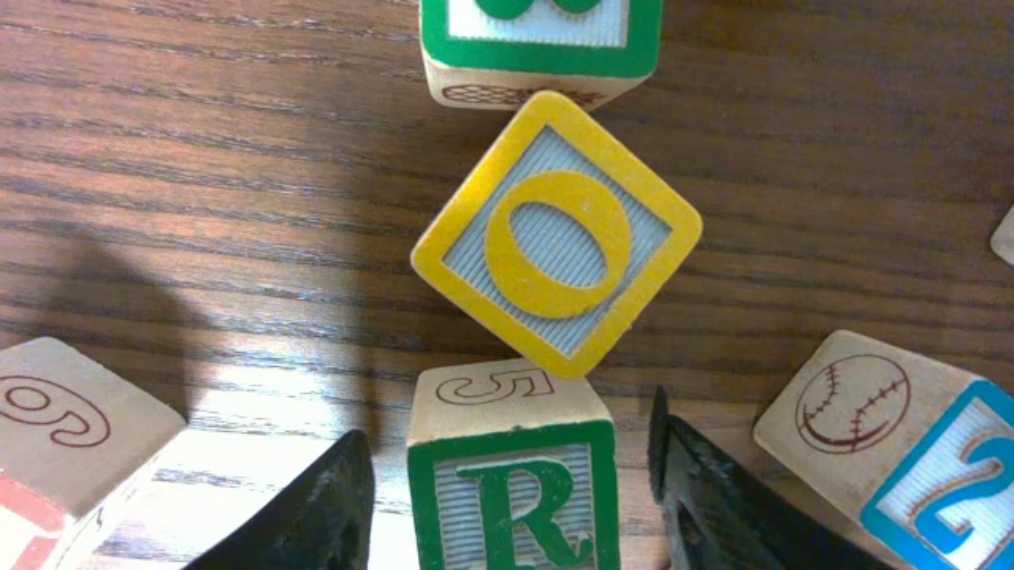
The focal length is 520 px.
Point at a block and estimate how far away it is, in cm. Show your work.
Position in the image: (884, 425)
Edges: (862, 524), (977, 375)
Span in the image = sqrt((977 - 862)^2 + (524 - 375)^2) = 188 px
Actual span ≈ 2.9 cm
Distance from the camera = focal length * actual span / span in the image = 520 * 2.9 / 188 = 8.0 cm
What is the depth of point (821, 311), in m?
0.108
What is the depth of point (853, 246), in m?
0.106
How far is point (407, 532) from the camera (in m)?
0.106
